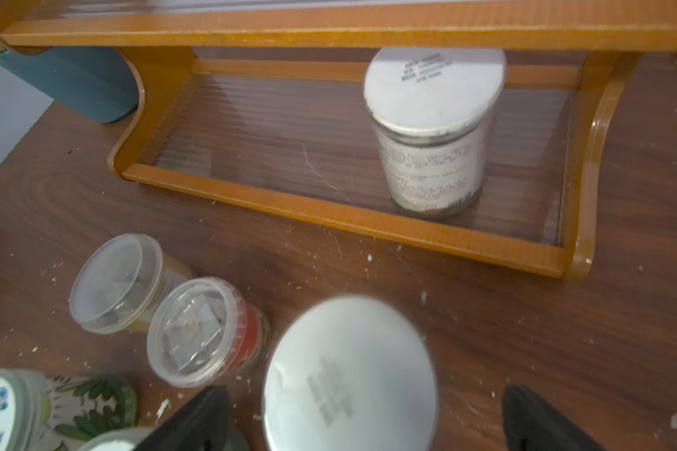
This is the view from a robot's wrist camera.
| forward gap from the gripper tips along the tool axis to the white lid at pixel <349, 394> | 3.1 centimetres. |
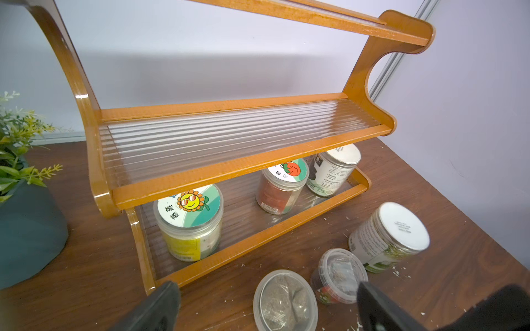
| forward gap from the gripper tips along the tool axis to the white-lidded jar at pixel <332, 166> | 27.3 centimetres. |
